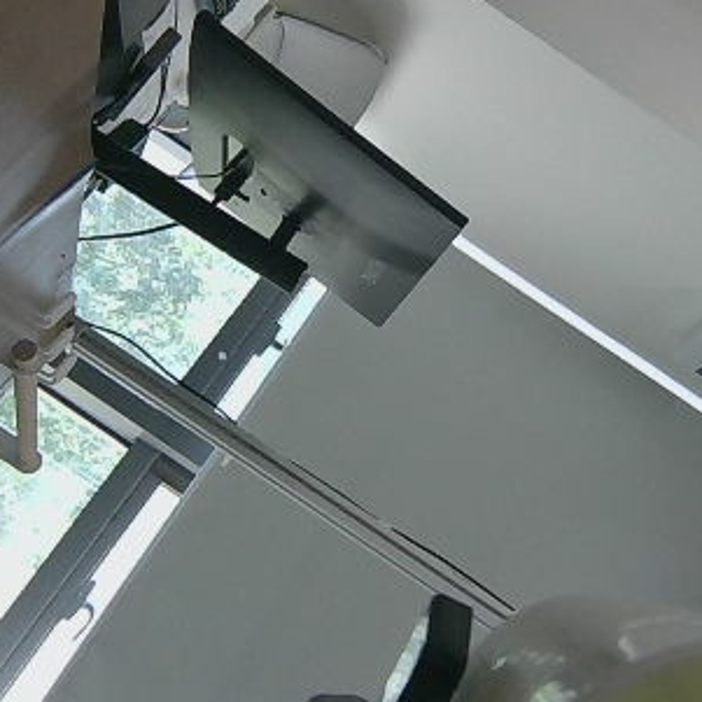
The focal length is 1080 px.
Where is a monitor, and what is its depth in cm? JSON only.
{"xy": [285, 166], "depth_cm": 112.4}
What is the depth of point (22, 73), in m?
0.817
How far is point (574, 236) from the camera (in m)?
2.730
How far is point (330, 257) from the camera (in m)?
1.290
